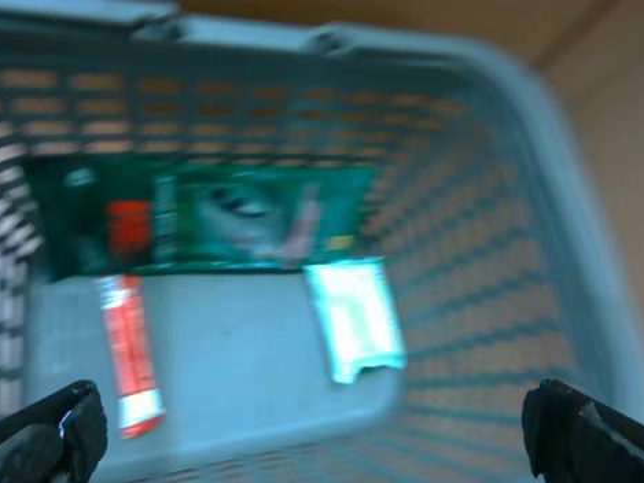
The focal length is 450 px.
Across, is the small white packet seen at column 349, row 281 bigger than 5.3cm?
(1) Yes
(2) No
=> (1)
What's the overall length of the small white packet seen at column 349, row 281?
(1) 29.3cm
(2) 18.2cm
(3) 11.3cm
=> (3)
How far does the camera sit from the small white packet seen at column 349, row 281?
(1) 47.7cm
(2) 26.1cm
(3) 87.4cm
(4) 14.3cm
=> (1)
